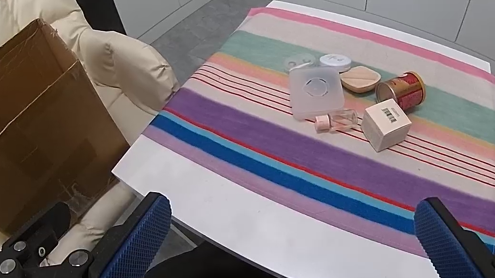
The pale carton: how wide, in centimeters?
=> about 7 cm
Based on this photo, what's the distance between the frosted plastic case @ (317, 92) and the red tin @ (401, 92), in centimeters?
=> about 13 cm
Let me check the distance from the pale carton @ (385, 125) to the beige compact @ (359, 80). Report lengths in centimeters.
=> about 11 cm
checking depth order, the frosted plastic case or the pale carton nearer the camera?
=> the pale carton
How do the striped cloth and the beige compact compare, which is closer to the camera?
=> the striped cloth
